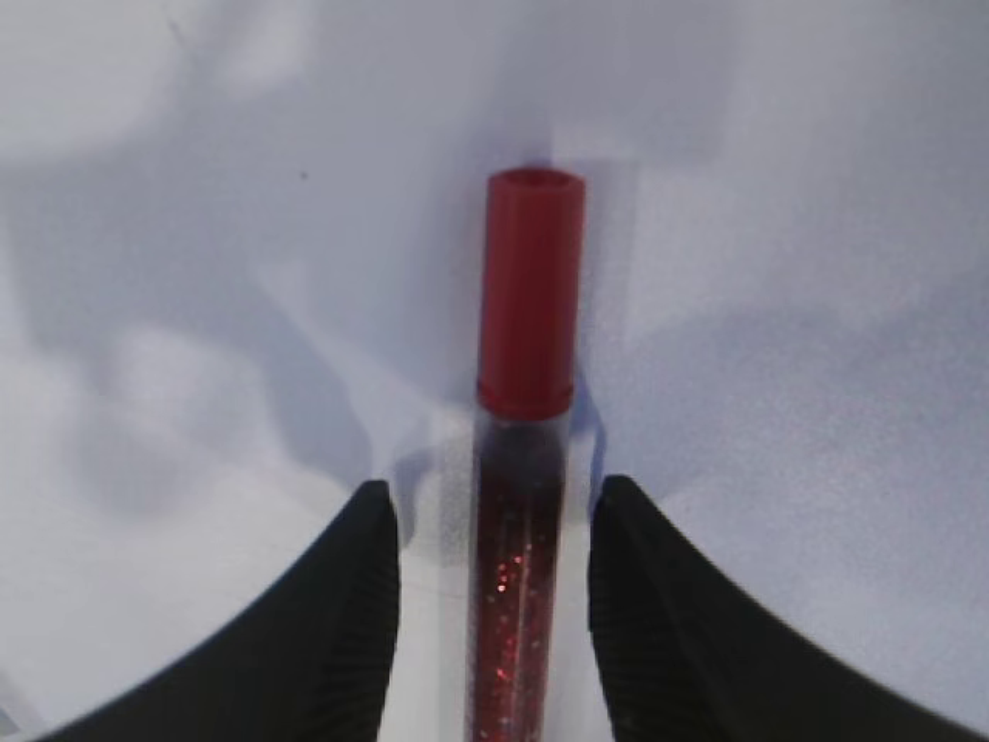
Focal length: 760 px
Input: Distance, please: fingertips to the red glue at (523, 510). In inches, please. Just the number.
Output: 0.5
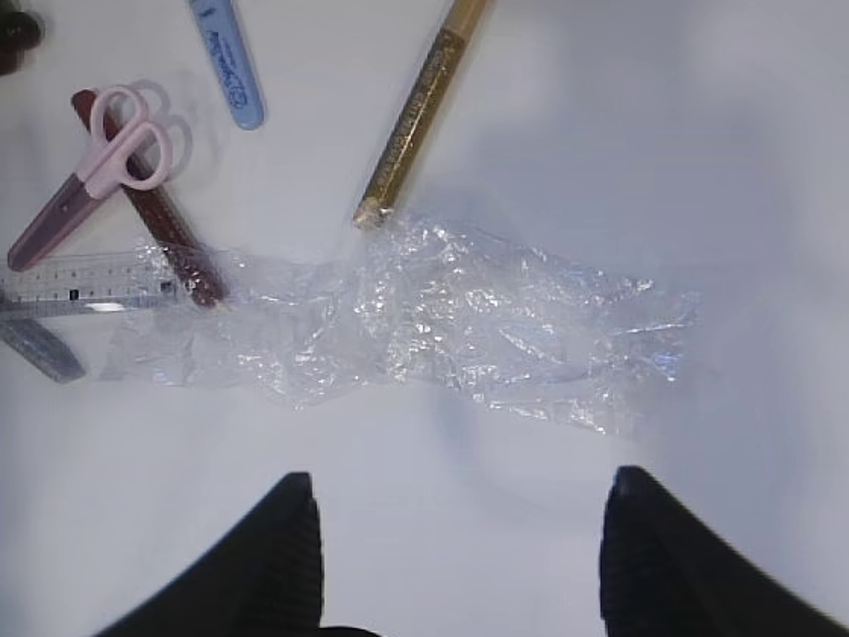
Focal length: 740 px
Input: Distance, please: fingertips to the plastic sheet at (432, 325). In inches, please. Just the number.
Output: 9.4
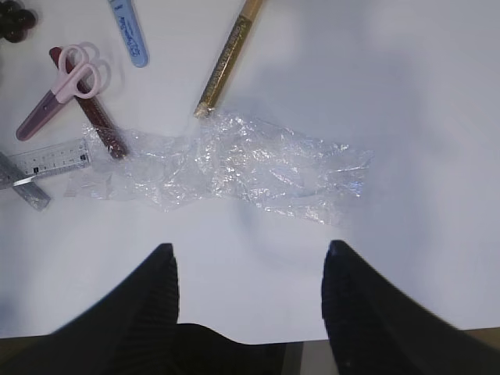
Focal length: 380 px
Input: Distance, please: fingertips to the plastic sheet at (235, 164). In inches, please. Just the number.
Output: 9.4
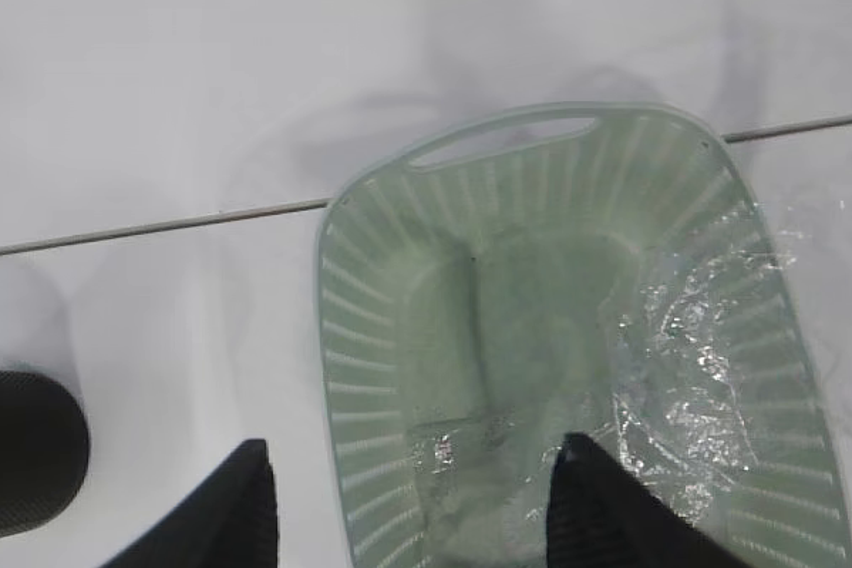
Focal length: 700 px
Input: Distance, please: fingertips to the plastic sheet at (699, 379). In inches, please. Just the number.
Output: 8.2
